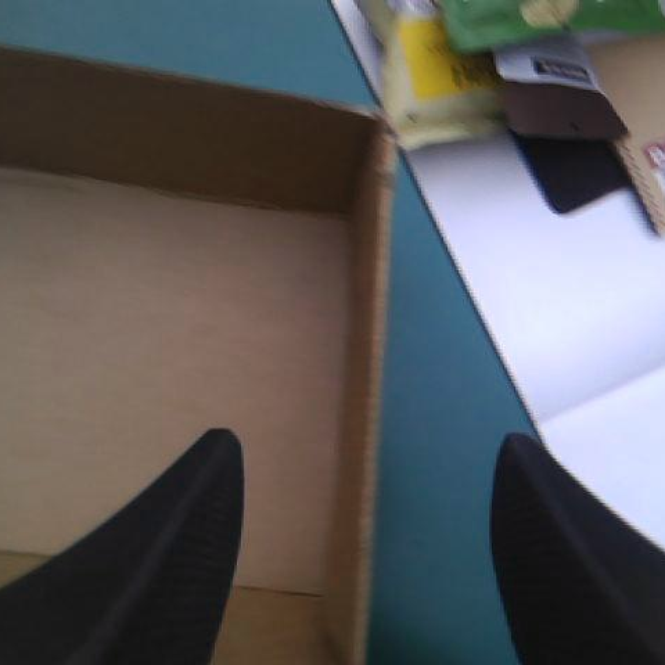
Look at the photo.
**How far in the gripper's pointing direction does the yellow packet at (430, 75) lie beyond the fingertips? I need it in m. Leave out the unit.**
0.349

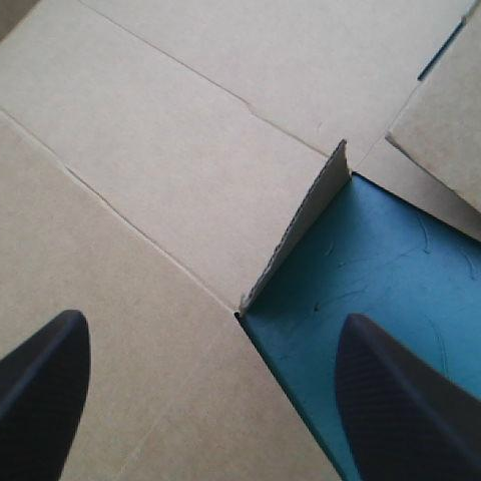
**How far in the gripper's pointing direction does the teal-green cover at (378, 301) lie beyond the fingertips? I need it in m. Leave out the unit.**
0.115

